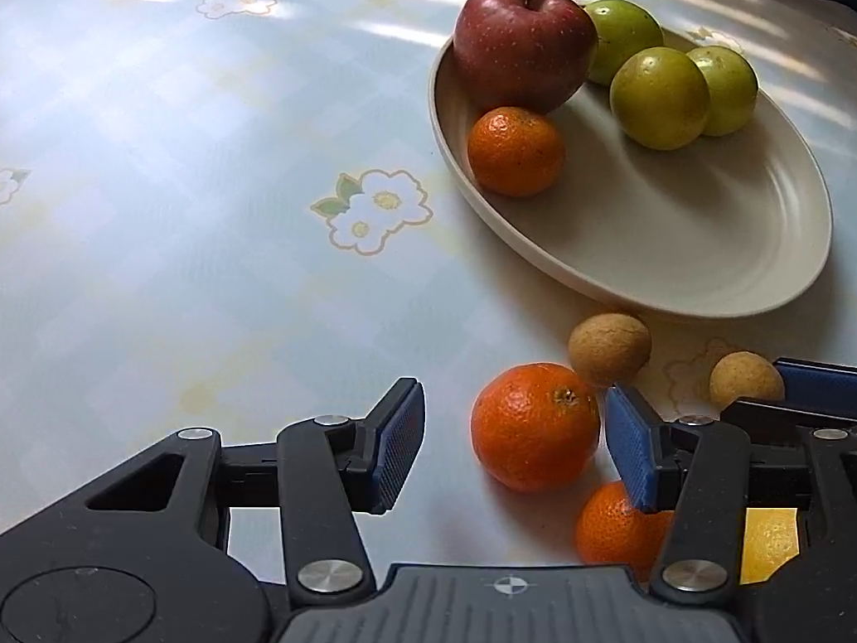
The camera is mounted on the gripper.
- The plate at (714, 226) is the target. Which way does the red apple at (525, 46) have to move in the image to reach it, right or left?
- right
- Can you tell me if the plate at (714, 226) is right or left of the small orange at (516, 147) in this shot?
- right
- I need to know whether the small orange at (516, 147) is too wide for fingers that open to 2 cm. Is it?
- yes
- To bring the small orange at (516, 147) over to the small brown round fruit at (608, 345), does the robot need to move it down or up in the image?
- down
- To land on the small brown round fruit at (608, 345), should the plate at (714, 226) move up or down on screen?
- down
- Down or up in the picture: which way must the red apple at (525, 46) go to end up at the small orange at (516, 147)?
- down
